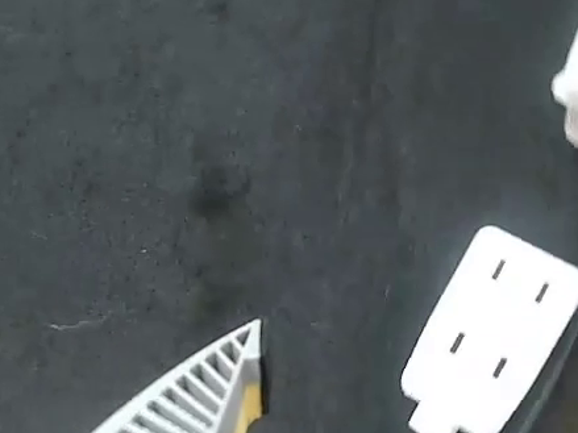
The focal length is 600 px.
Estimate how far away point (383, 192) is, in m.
0.18
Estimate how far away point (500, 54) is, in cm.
18.4
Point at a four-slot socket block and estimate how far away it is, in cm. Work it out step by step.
Position in the image: (494, 333)
Endpoints: (431, 314), (537, 373)
Size in pixels = sqrt((537 - 431)^2 + (373 - 314)^2) = 121 px
Actual size ≈ 3.0 cm
Depth = focal length * actual size / size in pixels = 600 * 3.0 / 121 = 14.9 cm
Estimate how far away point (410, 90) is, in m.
0.19
